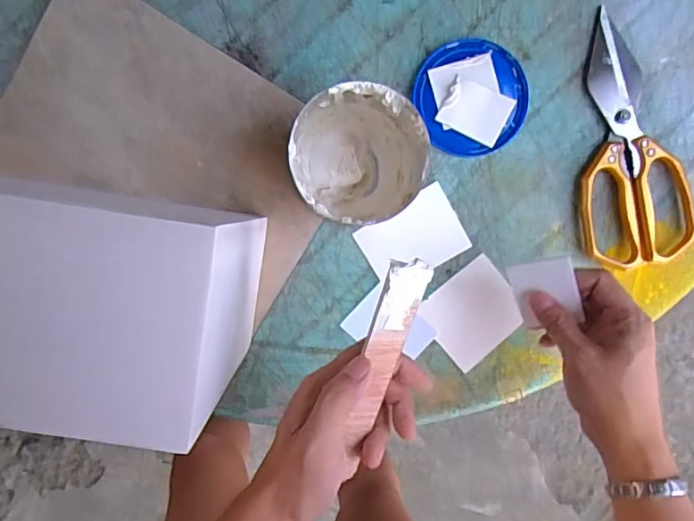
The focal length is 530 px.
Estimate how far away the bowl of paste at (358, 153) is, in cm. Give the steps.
Endpoints: (358, 80), (358, 225)
Physical span ≈ 11.6 cm
Span in the image = 225 − 80 = 145 px
Depth = focal length × physical span / span in the image = 530 × 11.6 / 145 = 42.4 cm
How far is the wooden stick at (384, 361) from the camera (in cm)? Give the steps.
Endpoints: (419, 258), (346, 443)
Physical span ≈ 12.2 cm
Span in the image = √((419 − 346)² + (443 − 258)²) = 199 px
Depth = focal length × physical span / span in the image = 530 × 12.2 / 199 = 32.5 cm
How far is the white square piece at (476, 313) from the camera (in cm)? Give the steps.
Endpoints: (437, 342), (507, 282)
Physical span ≈ 8.5 cm
Span in the image = √((507 − 437)² + (342 − 282)²) = 92 px
Depth = focal length × physical span / span in the image = 530 × 8.5 / 92 = 49.0 cm
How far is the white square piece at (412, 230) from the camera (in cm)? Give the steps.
Endpoints: (368, 262), (455, 212)
Physical span ≈ 9.2 cm
Span in the image = √((455 − 368)² + (262 − 212)²) = 100 px
Depth = focal length × physical span / span in the image = 530 × 9.2 / 100 = 48.8 cm
